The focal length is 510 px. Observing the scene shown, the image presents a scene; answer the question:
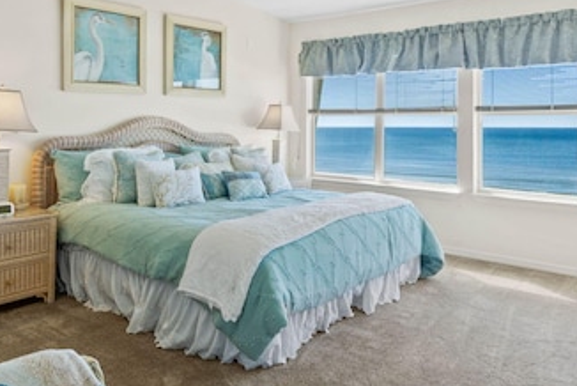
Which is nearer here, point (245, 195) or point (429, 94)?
point (245, 195)

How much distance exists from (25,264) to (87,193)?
65cm

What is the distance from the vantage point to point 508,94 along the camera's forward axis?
4.58 metres

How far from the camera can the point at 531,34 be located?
4.26 m

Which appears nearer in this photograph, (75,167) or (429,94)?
(75,167)

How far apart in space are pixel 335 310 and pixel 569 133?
2675mm

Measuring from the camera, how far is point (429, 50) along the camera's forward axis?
483cm

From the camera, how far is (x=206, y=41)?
4.95 metres

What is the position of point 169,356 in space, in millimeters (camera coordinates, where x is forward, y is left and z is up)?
(2805, 630, -851)

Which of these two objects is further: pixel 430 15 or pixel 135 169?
pixel 430 15

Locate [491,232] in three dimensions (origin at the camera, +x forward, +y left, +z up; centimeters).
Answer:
(472, -183, -34)

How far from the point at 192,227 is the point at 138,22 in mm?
2294

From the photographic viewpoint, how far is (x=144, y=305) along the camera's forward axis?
3.08 metres

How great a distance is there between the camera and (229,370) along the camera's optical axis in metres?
2.67

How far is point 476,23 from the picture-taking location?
4531 mm

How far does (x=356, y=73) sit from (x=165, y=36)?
2.02m

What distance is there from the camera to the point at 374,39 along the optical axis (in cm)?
522

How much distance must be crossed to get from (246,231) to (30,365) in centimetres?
154

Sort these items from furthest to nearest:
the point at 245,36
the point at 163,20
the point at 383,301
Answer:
the point at 245,36 > the point at 163,20 > the point at 383,301

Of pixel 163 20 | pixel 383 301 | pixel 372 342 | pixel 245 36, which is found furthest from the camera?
pixel 245 36

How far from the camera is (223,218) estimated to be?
327 cm

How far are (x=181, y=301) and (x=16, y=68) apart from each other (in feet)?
7.26

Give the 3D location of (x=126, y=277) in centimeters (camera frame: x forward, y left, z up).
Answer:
(327, 101, -51)
